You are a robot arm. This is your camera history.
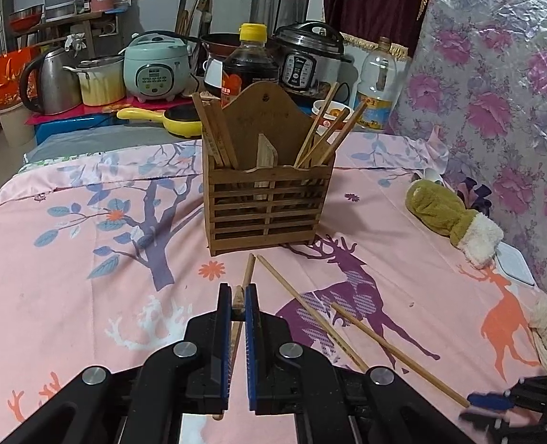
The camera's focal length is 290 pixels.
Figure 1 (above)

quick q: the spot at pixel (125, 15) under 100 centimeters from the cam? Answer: No.
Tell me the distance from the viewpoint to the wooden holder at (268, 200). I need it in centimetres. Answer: Around 33.4 centimeters.
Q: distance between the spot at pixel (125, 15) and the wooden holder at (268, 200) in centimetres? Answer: Around 223.1 centimeters.
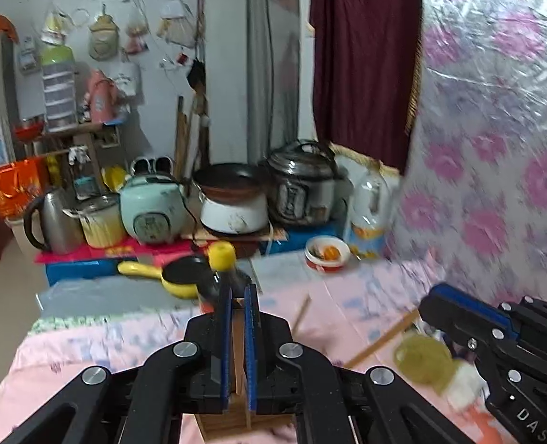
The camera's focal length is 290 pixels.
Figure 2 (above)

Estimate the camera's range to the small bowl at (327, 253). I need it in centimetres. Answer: Around 78.0 centimeters.
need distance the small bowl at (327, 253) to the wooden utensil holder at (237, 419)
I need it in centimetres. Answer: Around 52.0 centimeters.
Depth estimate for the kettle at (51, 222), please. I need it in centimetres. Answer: Around 75.9 centimeters.
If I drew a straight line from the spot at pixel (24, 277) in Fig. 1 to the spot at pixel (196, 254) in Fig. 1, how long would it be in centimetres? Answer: Around 23.1 centimeters.
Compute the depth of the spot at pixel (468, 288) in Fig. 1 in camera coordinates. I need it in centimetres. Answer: Around 36.1 centimeters.
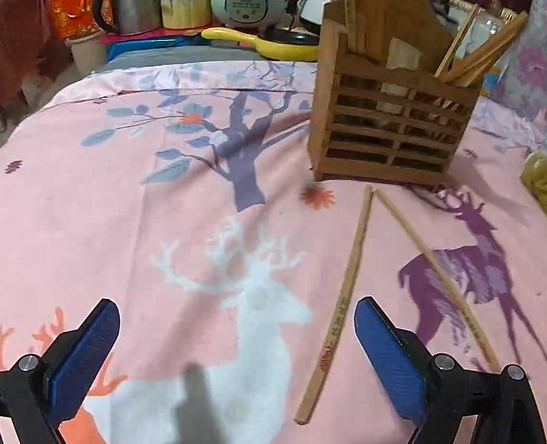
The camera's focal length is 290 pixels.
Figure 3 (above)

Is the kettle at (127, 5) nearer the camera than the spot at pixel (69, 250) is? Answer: No.
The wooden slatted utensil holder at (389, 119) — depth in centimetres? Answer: Around 22.3 centimeters.
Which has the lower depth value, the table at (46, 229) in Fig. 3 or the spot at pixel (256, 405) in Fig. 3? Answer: The spot at pixel (256, 405) in Fig. 3.
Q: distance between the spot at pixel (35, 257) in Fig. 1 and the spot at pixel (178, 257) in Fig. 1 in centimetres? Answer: Around 20.1 centimeters.
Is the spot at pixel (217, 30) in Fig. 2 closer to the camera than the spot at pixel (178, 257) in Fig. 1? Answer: No.
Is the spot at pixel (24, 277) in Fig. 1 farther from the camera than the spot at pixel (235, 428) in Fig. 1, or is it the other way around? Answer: The spot at pixel (24, 277) in Fig. 1.
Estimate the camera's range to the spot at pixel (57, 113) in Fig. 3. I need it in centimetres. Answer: Around 31.9 centimeters.
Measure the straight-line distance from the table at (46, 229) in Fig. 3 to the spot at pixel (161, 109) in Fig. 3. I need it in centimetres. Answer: Around 21.1 centimeters.
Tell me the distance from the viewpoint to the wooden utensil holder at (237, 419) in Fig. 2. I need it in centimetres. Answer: Around 33.2 centimeters.
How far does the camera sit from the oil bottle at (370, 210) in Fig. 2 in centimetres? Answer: Around 80.8 centimeters.
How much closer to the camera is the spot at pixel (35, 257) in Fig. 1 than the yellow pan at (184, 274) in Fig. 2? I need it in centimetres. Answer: 41.6 centimeters.
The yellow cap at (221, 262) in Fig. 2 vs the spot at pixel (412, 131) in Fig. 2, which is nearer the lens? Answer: The yellow cap at (221, 262) in Fig. 2.
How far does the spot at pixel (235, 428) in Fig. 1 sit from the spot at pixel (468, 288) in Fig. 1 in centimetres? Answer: Around 36.8 centimeters.
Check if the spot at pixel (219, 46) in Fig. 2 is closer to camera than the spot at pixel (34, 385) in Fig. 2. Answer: No.
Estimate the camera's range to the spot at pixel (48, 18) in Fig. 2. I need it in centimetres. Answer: Around 132.5 centimeters.
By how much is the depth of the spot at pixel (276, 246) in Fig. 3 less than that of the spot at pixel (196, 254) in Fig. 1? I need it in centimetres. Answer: 14.5 centimeters.
